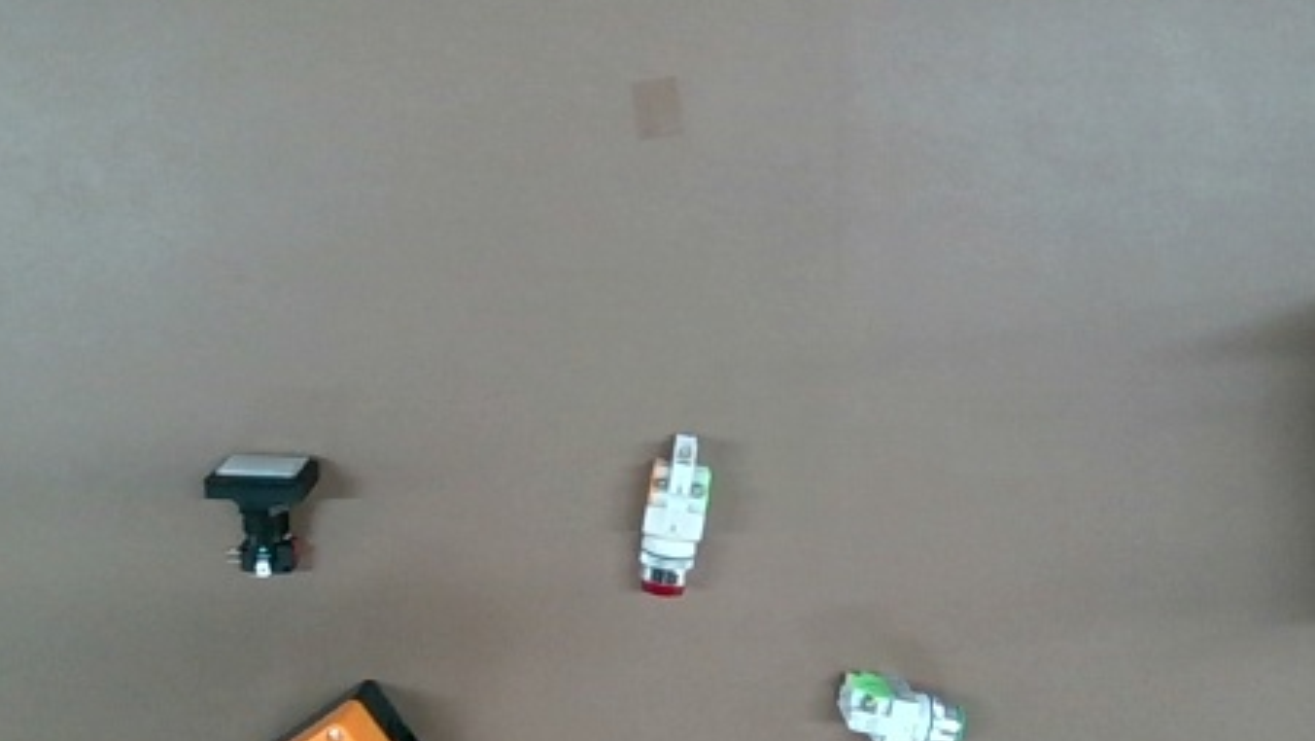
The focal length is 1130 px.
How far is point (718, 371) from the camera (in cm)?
60.2
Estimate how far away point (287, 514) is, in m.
0.60
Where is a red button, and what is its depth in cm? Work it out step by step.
Position in the image: (672, 517)
Edges: (661, 592), (689, 437)
Apparent size = √((689 − 661)² + (592 − 437)²) = 158 px
Actual size ≈ 8.2 cm
Distance = focal length × actual size / apparent size = 1130 × 8.2 / 158 = 58.6 cm
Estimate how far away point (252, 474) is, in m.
0.57
